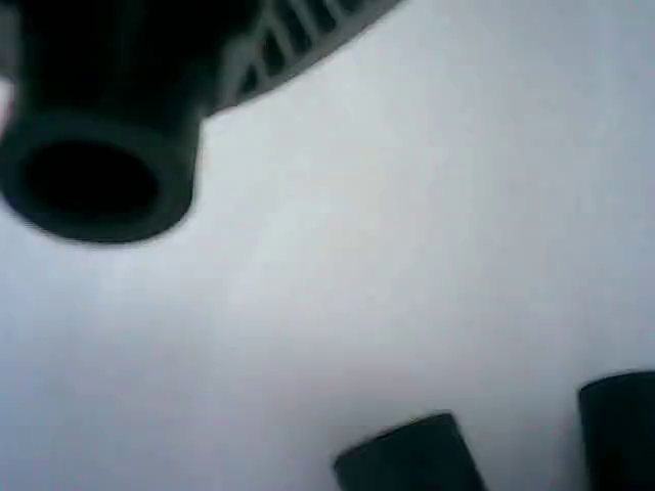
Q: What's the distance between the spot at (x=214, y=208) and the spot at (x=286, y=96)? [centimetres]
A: 4.9 cm
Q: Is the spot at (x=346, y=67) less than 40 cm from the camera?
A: yep
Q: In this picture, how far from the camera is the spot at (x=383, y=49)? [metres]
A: 0.154 m
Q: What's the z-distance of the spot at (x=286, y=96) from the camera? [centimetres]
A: 16.0 cm
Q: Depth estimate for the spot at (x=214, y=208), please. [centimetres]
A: 17.6 cm
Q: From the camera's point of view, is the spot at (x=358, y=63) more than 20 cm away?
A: nope
